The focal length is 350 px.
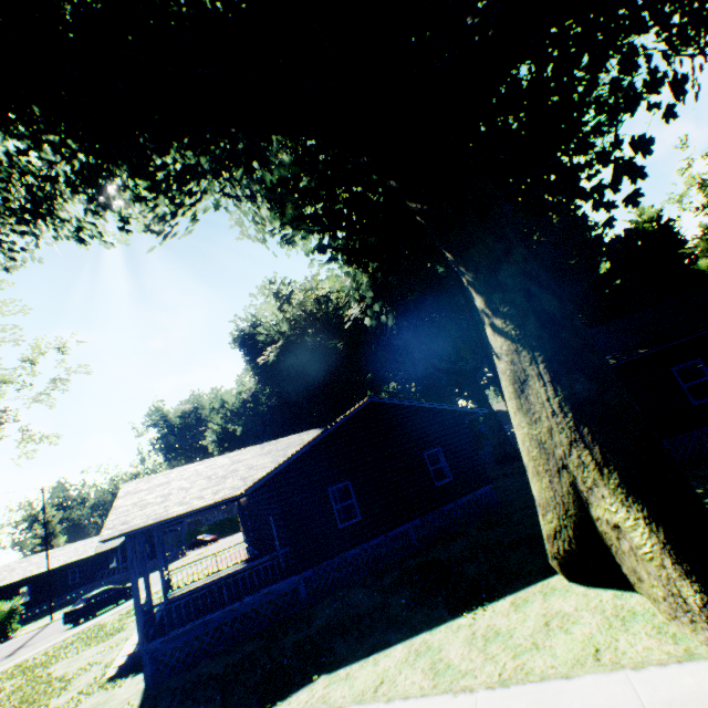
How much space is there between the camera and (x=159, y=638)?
36.3ft

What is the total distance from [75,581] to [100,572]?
2.52 meters

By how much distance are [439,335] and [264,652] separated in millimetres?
21155

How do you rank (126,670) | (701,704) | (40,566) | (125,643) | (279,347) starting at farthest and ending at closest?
(40,566) → (279,347) → (125,643) → (126,670) → (701,704)

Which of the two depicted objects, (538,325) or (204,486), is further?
(204,486)

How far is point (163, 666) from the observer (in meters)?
10.9

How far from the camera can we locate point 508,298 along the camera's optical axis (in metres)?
9.14

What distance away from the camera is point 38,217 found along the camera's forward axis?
47.5 ft

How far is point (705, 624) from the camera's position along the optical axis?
5293 mm

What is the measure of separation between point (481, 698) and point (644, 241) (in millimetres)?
65805

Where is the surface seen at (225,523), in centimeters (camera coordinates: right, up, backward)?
(-2290, -3018, -6291)

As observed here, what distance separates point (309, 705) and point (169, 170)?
68.6 feet

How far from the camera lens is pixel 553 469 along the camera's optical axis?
837 centimetres

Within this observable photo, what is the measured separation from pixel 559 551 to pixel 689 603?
2878 mm

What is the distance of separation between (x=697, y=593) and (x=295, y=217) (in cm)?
1838

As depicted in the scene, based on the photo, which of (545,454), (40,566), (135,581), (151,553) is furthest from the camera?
(151,553)

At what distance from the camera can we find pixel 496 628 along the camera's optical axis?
7457mm

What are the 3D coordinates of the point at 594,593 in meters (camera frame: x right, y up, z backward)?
(5.08, -5.06, -7.48)

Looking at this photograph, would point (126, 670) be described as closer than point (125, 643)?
Yes

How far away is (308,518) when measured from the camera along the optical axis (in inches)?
549

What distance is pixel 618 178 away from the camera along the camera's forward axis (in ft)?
55.6

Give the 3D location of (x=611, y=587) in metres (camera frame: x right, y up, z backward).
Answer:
(5.43, -4.94, -7.47)

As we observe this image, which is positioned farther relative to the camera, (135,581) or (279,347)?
(279,347)
